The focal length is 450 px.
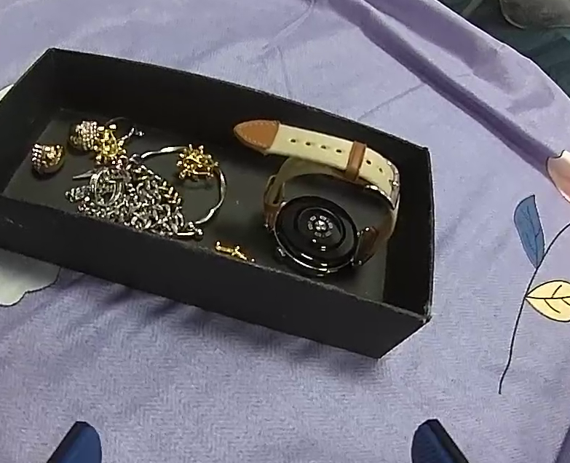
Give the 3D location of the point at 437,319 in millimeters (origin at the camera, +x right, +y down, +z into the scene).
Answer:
(74, 40, 204)

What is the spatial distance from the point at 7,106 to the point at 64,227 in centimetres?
7.5

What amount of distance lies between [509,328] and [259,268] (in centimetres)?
14.6

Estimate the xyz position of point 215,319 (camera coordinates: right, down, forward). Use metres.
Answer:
(-0.028, 0.035, 0.178)

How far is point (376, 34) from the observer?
0.328 m

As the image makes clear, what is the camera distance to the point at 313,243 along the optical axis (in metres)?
0.201

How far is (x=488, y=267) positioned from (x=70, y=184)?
220 mm

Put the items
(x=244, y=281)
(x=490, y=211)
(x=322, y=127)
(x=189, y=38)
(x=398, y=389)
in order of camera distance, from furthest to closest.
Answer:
1. (x=189, y=38)
2. (x=490, y=211)
3. (x=322, y=127)
4. (x=398, y=389)
5. (x=244, y=281)

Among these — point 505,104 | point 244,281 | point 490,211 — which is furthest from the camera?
point 505,104

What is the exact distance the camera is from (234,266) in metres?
0.148

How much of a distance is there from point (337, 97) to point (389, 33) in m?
0.095

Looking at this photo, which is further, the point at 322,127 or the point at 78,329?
the point at 322,127

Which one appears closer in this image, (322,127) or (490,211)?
(322,127)

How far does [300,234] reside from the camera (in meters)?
0.202

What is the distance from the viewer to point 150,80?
20.0 cm

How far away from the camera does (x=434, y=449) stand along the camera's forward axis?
0.313ft

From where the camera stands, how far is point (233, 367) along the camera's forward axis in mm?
168

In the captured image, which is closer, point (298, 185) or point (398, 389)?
point (398, 389)

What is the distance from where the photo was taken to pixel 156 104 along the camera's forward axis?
0.212 m

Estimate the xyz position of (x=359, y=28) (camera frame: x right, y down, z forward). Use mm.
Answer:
(61, -166, 334)

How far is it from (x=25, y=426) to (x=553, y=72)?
857mm

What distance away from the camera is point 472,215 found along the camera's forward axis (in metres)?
0.250

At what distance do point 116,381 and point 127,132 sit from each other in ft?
0.410
